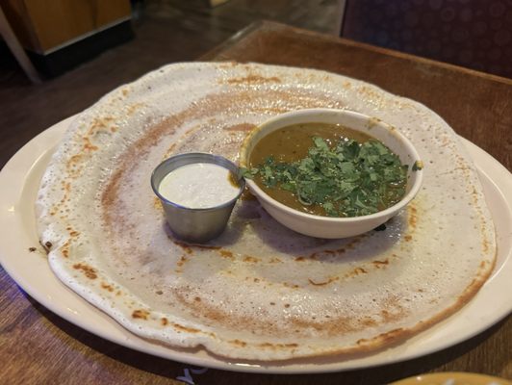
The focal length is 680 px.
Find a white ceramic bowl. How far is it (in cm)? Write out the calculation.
Location: (334, 222)
Edges: (245, 180), (421, 170)
Span in the image = sqrt((421 - 245)^2 + (180 - 170)^2) = 176 px
True span ≈ 11.5 cm
Depth = focal length * true span / span in the image = 680 * 11.5 / 176 = 44.4 cm
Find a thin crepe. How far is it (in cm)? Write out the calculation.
Location: (255, 251)
Edges: (43, 190), (494, 259)
Span in the image = sqrt((494 - 43)^2 + (259 - 190)^2) = 456 px
True span ≈ 29.5 cm
Depth = focal length * true span / span in the image = 680 * 29.5 / 456 = 44.0 cm
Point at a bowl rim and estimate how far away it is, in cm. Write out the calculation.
Location: (322, 218)
Edges: (242, 152), (422, 179)
Span in the image = sqrt((422 - 242)^2 + (179 - 152)^2) = 182 px
True span ≈ 11.6 cm
Depth = focal length * true span / span in the image = 680 * 11.6 / 182 = 43.3 cm
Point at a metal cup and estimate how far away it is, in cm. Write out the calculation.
Location: (195, 217)
Edges: (186, 154), (204, 242)
Span in the image = sqrt((204 - 186)^2 + (242 - 154)^2) = 90 px
True span ≈ 5.7 cm
Depth = focal length * true span / span in the image = 680 * 5.7 / 90 = 43.1 cm
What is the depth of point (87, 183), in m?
0.471
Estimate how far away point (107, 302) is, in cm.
38.7
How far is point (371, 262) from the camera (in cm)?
43.4
